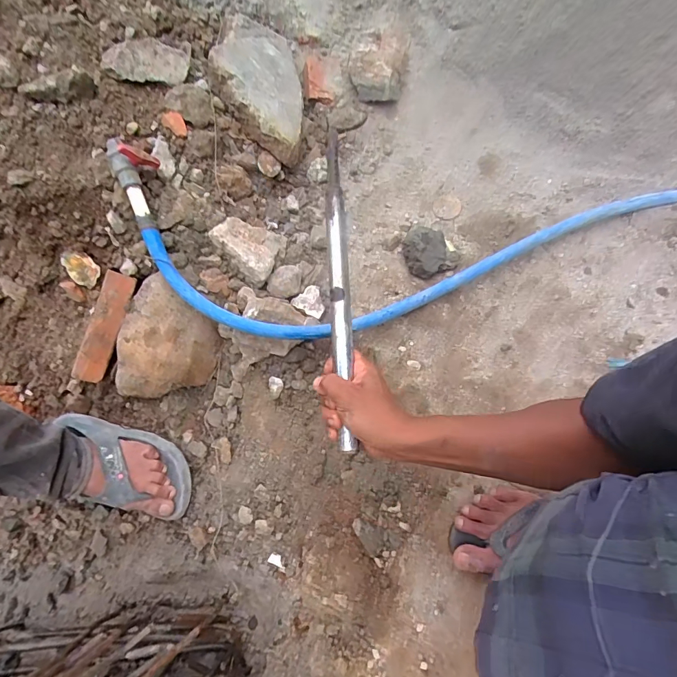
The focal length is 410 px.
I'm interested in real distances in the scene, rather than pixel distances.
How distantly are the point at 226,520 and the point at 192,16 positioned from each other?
0.950m

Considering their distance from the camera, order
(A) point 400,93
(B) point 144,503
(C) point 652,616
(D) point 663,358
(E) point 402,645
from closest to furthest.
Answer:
(C) point 652,616 < (D) point 663,358 < (E) point 402,645 < (B) point 144,503 < (A) point 400,93

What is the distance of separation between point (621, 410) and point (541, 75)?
71.8 centimetres

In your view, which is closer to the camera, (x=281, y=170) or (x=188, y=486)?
(x=188, y=486)

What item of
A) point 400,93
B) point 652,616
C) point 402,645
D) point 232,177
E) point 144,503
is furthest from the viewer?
point 400,93

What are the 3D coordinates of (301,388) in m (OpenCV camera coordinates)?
(-0.063, 0.085, 0.694)

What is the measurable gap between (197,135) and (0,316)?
1.568 ft

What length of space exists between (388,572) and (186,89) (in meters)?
0.839

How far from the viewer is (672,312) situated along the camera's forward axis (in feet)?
2.273

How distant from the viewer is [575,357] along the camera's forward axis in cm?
68.1

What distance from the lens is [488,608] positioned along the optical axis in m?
0.249

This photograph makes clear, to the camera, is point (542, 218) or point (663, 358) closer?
point (663, 358)

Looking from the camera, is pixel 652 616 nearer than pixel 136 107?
Yes

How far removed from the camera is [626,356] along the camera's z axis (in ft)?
2.215

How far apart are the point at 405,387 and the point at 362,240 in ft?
0.997

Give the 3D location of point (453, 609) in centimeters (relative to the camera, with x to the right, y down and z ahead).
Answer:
(15.4, 36.4, 54.9)

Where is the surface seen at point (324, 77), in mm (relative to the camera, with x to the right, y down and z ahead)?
(-30, -555, 868)

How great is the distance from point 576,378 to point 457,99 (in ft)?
1.961

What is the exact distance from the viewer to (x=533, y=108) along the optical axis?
0.792 m

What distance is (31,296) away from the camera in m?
0.700

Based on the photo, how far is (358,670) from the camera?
1.766 feet

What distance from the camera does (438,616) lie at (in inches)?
21.51

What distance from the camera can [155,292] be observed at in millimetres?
661
